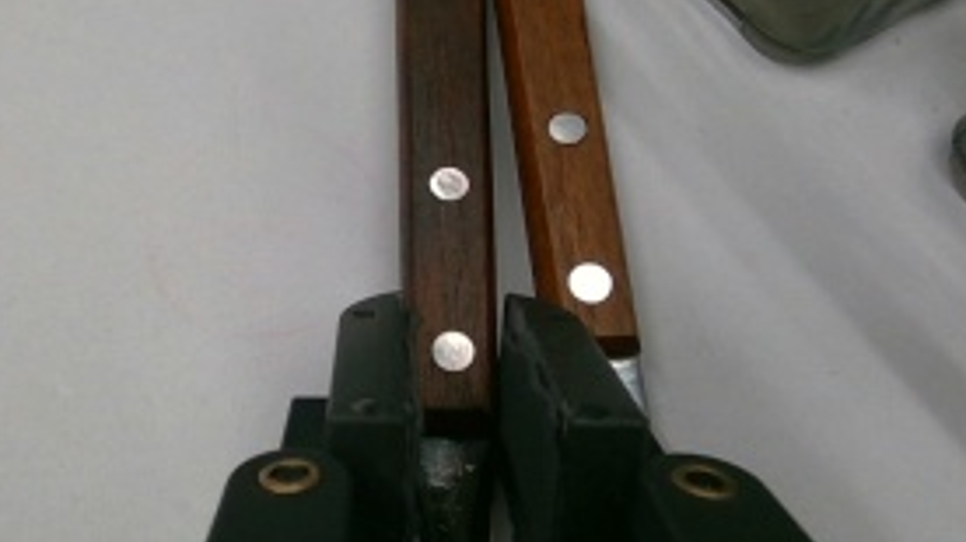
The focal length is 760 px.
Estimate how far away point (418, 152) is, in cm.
9.9
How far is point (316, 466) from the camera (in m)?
0.070
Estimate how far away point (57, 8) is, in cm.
14.4
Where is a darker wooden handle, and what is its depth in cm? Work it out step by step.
Pixel: (442, 145)
Endpoints: (401, 170), (489, 168)
Apparent size = sqrt((489 - 401)^2 + (170 - 168)^2) = 88 px
True size: about 1.1 cm
Distance = focal length * true size / apparent size = 760 * 1.1 / 88 = 9.5 cm
